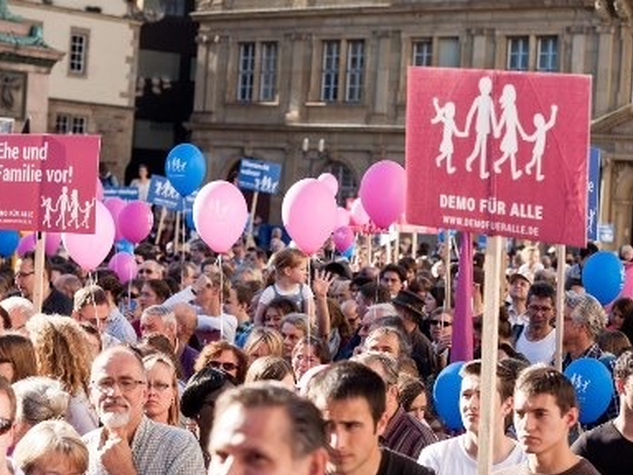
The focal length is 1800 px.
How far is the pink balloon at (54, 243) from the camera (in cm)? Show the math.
Edges: (52, 232), (52, 256)
True span ≈ 27.4 cm
Apparent span = 256 - 232 = 24 px
Distance = focal length · true span / apparent span = 1800 · 27.4 / 24 = 2055.0 cm
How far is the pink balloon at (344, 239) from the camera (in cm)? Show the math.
Edges: (343, 225), (343, 252)
True span ≈ 36.4 cm
Apparent span = 252 - 225 = 27 px
Distance = focal length · true span / apparent span = 1800 · 36.4 / 27 = 2426.7 cm
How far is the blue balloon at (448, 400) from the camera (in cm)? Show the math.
Edges: (453, 362), (450, 430)
True span ≈ 37.6 cm
Apparent span = √((453 - 450)² + (430 - 362)²) = 68 px
Distance = focal length · true span / apparent span = 1800 · 37.6 / 68 = 995.3 cm
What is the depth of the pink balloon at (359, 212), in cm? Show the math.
Edges: (354, 199), (366, 225)
True span ≈ 37.8 cm
Apparent span = √((366 - 354)² + (225 - 199)²) = 29 px
Distance = focal length · true span / apparent span = 1800 · 37.8 / 29 = 2346.2 cm
